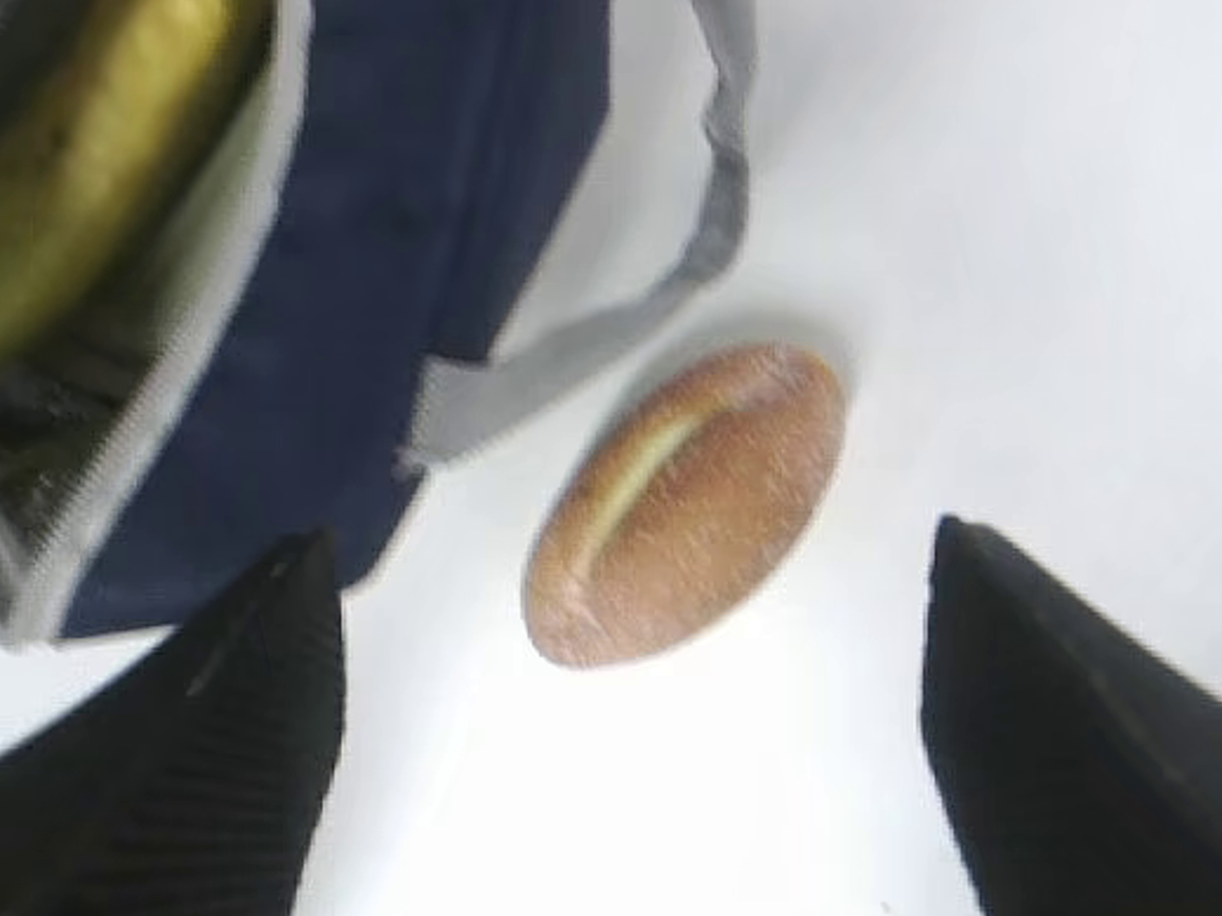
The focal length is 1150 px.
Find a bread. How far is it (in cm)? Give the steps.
Position in the image: (693, 483)
Edge pixels: (550, 657), (821, 356)
Apparent span = √((821 - 550)² + (657 - 356)²) = 405 px
True span ≈ 11.7 cm
Distance from the camera = focal length · true span / apparent span = 1150 · 11.7 / 405 = 33.2 cm
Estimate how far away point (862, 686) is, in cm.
36.8
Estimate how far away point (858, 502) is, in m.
0.37
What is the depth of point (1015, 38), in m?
0.38
